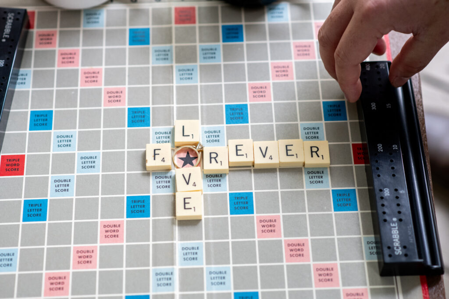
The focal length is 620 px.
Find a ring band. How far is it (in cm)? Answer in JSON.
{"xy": [187, 147], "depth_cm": 46.8}
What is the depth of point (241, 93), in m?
0.49
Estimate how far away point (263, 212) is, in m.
0.45
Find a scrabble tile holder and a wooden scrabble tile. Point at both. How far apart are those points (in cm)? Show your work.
Scrabble tile holder: at (397, 176), depth ≈ 44.5 cm
Wooden scrabble tile: at (188, 205), depth ≈ 44.6 cm
Gap in the image plane ≈ 15.2 cm
Depth gap = 44.6 − 44.5 = 0.1 cm
Straight-line distance = √(gap in the image plane² + depth gap²) = √(15.2² + 0.1²) = 15.2 cm
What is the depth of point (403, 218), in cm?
43.3
